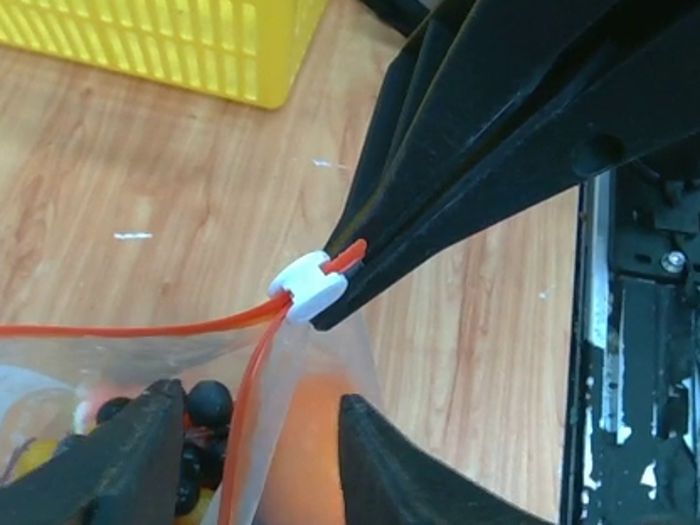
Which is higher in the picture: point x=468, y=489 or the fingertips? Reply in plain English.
In the picture, the fingertips appear higher than point x=468, y=489.
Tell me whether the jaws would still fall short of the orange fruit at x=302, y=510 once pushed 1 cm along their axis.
yes
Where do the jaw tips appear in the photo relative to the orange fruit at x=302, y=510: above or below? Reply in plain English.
The jaw tips appear above the orange fruit at x=302, y=510 in the photo.
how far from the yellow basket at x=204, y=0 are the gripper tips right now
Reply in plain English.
I estimate 31.7 cm.
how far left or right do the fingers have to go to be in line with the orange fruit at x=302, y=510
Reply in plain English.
That's 1.6 cm to the right.
